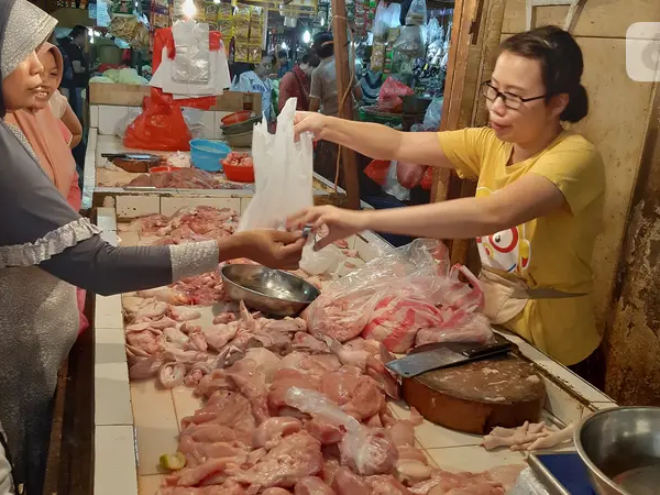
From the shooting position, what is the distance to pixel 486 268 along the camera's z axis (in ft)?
10.4

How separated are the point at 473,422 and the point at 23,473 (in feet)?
5.87

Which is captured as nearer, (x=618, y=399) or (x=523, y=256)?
(x=523, y=256)

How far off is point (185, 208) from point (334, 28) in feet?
5.94

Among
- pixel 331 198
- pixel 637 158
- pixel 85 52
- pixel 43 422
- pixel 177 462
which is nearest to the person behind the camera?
pixel 177 462

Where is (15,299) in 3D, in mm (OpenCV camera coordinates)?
(-1156, 193, 2257)

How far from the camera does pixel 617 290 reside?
350 centimetres

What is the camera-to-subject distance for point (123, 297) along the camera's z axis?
3.35 meters

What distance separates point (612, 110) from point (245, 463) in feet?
9.04

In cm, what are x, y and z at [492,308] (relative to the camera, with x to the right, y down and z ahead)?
(77, 29, 305)

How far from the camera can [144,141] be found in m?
7.41

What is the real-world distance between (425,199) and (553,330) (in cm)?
494

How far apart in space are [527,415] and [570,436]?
0.17m

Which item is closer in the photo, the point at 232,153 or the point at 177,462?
the point at 177,462

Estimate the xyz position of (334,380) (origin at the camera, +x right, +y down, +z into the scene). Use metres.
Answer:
(0.02, 0.53, 2.54)

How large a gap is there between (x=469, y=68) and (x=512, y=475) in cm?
280

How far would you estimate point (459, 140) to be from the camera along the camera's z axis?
3.32 metres

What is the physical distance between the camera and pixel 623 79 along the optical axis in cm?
346

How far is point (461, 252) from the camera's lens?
4439 mm

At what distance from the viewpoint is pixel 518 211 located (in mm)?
2606

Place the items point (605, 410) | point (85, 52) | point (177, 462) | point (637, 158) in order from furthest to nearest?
point (85, 52)
point (637, 158)
point (177, 462)
point (605, 410)

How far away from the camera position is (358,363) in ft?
8.86

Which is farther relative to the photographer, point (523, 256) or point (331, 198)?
point (331, 198)
